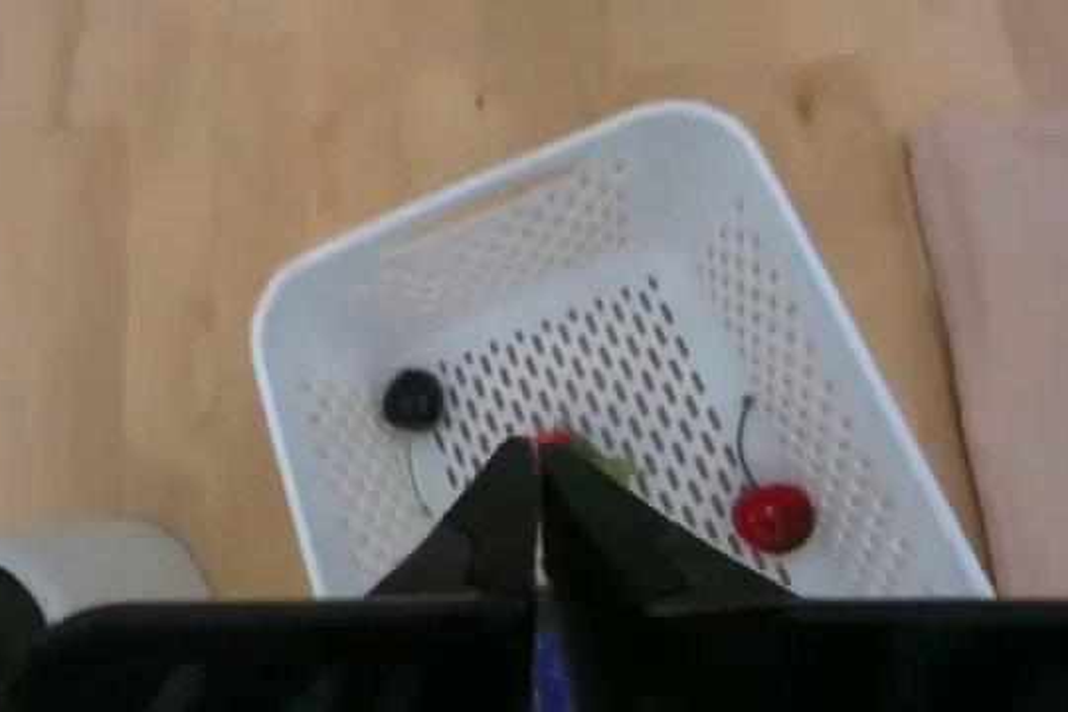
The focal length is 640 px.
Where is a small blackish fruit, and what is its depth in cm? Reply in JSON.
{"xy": [412, 402], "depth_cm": 24.3}
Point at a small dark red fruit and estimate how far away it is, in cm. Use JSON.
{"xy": [772, 517], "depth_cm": 21.4}
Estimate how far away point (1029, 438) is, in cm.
20.6
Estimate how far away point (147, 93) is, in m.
0.32
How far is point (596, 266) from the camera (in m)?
0.25
